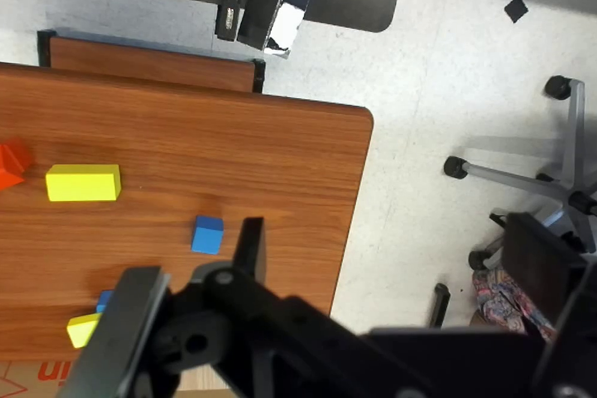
Question: Is the blue cube small enough across to fit a 6.2 centimeters opening?
Answer: yes

Question: what depth is the wood-grained table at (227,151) at
I need it in centimetres.
Answer: 46.1 centimeters

Question: Distance of the blue cube from the lens in centimetres?
Answer: 46.1 centimeters

